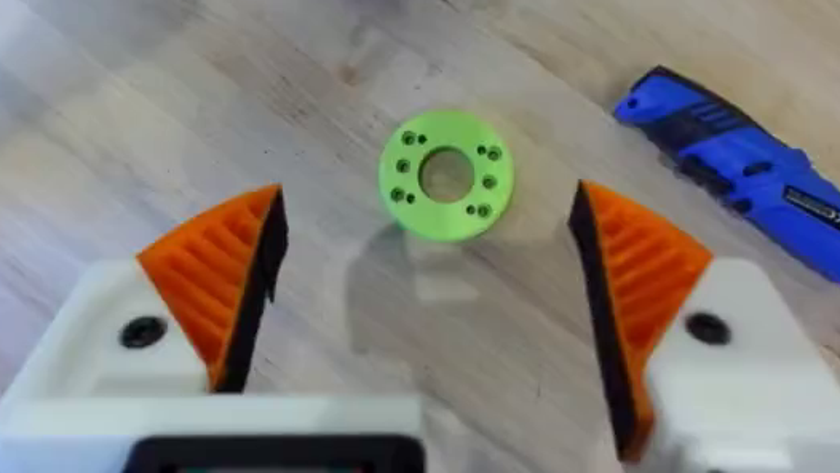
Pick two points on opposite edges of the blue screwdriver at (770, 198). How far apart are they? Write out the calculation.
Real span ~ 5.3 cm
Opposite edges: (752, 223), (804, 154)
Span in the image = sqrt((804 - 752)**2 + (223 - 154)**2) = 86 px
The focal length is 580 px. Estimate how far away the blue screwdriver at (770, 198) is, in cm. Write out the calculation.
Depth = focal length * real span / span in the image = 580 * 5.3 / 86 = 35.7 cm
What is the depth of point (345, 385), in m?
0.391
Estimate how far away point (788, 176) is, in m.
0.356
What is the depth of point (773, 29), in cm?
41.1
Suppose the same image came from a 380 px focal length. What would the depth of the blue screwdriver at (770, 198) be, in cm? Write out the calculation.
Depth = focal length * real span / span in the image = 380 * 5.3 / 86 = 23.4 cm
